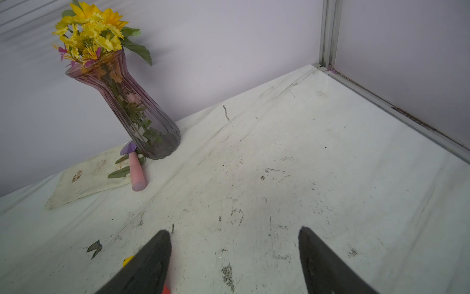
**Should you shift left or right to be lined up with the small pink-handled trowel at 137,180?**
Left, I think.

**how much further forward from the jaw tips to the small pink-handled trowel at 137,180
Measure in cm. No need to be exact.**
Around 21 centimeters forward.

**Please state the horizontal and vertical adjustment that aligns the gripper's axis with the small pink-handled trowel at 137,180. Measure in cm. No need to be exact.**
Go 19 centimeters left and 13 centimeters down.

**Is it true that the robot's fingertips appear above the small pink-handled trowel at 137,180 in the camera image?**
No.

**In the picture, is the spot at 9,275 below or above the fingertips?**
In the picture, the spot at 9,275 is below the fingertips.

